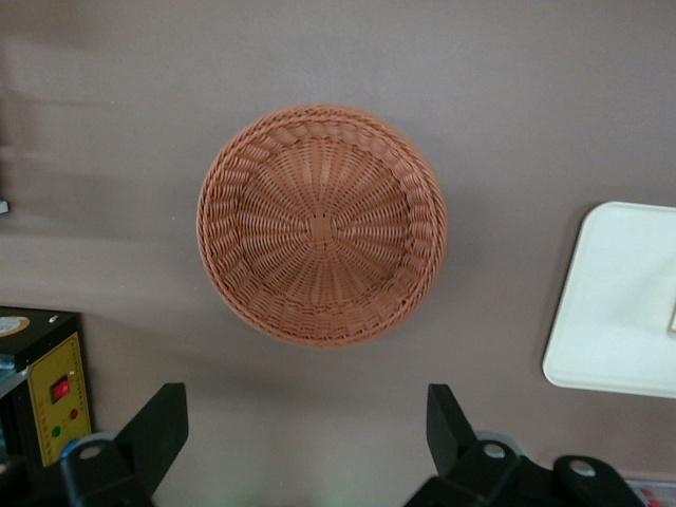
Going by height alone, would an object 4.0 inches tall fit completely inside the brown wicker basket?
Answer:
no
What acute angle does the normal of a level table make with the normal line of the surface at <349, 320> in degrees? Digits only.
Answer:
54
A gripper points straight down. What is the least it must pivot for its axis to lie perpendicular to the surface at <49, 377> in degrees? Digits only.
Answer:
89
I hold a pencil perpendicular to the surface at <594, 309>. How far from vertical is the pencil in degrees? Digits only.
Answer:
0
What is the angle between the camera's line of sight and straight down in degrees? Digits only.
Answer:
17
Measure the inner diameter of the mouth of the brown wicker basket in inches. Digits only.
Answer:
10.8
